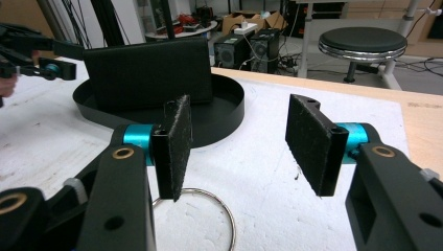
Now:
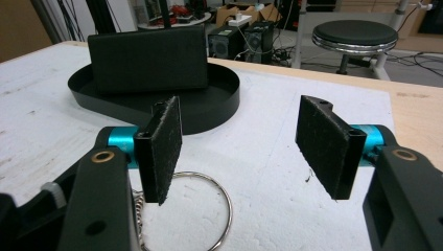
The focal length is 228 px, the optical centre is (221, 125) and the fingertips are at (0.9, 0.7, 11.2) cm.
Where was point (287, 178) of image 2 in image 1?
[294, 195]
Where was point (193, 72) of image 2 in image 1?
[197, 84]
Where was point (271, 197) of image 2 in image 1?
[276, 216]
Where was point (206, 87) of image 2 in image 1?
[211, 100]
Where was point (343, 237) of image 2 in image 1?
out of view
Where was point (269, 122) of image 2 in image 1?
[274, 135]
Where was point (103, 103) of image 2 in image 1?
[107, 115]
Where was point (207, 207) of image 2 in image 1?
[209, 227]
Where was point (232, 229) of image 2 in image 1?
out of view
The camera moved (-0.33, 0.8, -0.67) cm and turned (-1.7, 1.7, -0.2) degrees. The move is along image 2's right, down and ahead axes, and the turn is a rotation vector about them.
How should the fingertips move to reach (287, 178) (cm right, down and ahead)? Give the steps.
In image 1: (294, 195)
Lens distortion: small
Without the rotation = (294, 195) rotated by (1.7, -1.7, 0.2) degrees = (286, 187)
Shift in y = 187 - 178 = 9 px, too small to triangulate
Depth ≈ 22.4 cm
Right of the camera = (x - centre x) × depth / focal length = (287 - 221) × 22.4 / 228 = 6.5 cm
Down from the camera = (y - centre y) × depth / focal length = (178 - 125) × 22.4 / 228 = 5.2 cm
Offset = (right, down, depth) - fingertips = (6.5, 5.2, 22.4) - (0.9, 0.7, 11.2) = (5.6, 4.5, 11.2) cm
Is that point where the fingertips would close? no
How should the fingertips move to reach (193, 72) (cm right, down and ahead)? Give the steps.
In image 1: (197, 84)
Lens distortion: small
Without the rotation = (197, 84) rotated by (1.7, -1.7, 0.2) degrees = (190, 77)
Shift in y = 77 - 72 = 5 px, too small to triangulate
Depth ≈ 35.6 cm
Right of the camera = (x - centre x) × depth / focal length = (193 - 221) × 35.6 / 228 = -4.4 cm
Down from the camera = (y - centre y) × depth / focal length = (72 - 125) × 35.6 / 228 = -8.3 cm
Offset = (right, down, depth) - fingertips = (-4.4, -8.3, 35.6) - (0.9, 0.7, 11.2) = (-5.3, -9.0, 24.4) cm
Is that point where the fingertips would close? no
